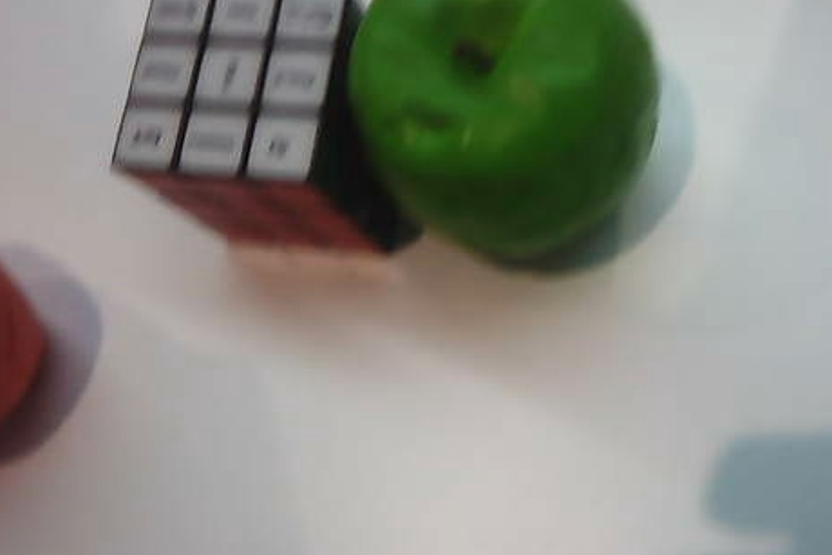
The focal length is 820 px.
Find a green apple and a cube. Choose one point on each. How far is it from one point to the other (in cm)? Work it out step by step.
Green apple: pixel (505, 80), depth ≈ 18.6 cm
Cube: pixel (239, 131), depth ≈ 21.0 cm
Difference in the image plane ≈ 6.8 cm
Depth difference = 21.0 - 18.6 = 2.4 cm
Total distance = sqrt(difference in the image plane^2 + depth difference^2) = sqrt(6.8^2 + 2.4^2) = 7.2 cm
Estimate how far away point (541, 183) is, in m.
0.193
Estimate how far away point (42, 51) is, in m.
0.299
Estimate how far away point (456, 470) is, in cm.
24.6
